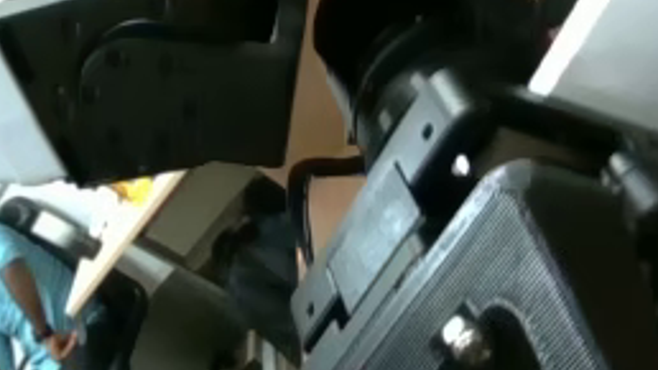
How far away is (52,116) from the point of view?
0.220m

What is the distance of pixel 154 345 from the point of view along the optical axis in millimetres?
2666

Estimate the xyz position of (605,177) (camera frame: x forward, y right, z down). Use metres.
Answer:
(0.151, 0.048, -0.001)

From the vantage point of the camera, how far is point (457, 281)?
0.416ft

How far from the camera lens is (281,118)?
213 millimetres

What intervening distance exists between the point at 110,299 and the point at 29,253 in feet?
0.930

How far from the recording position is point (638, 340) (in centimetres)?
11.4

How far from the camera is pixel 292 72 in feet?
0.678

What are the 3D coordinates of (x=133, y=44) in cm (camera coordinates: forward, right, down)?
(20.1, -4.8, -3.4)

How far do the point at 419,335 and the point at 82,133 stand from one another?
4.95 inches

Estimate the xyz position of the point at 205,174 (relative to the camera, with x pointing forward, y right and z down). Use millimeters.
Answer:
(2338, -359, -28)

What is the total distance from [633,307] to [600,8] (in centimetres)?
6.0

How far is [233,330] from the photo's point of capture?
2.711 metres

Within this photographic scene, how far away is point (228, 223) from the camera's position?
7.893 ft

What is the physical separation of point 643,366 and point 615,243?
19mm

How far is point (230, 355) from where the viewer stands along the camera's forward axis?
2757 mm

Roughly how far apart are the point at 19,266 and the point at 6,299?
132mm
